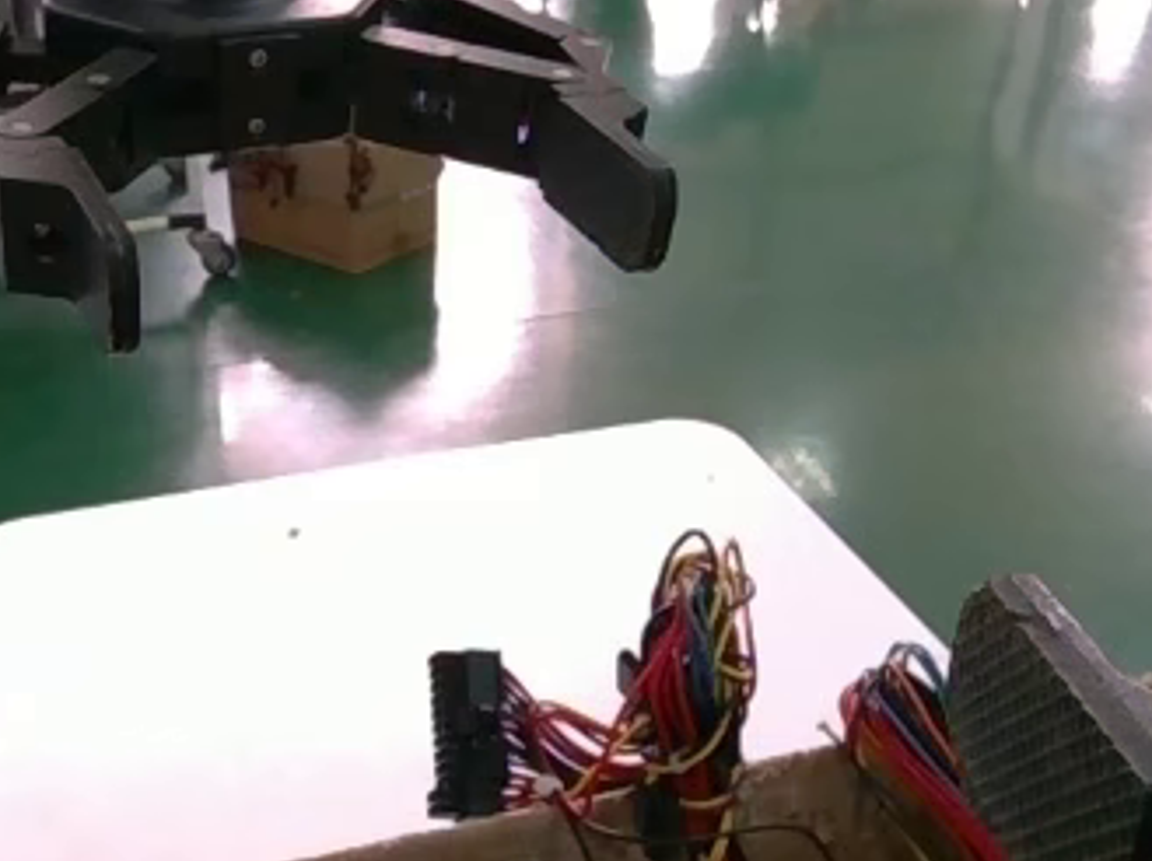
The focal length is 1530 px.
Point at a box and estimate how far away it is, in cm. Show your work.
Position in the image: (327, 201)
Edges: (232, 204), (435, 204)
Apparent size = 435 - 232 = 203 px
Real size: about 43.2 cm
Distance = focal length * real size / apparent size = 1530 * 43.2 / 203 = 325.6 cm
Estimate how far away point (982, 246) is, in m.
3.081
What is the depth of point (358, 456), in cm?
249.7
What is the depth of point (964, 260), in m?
3.022
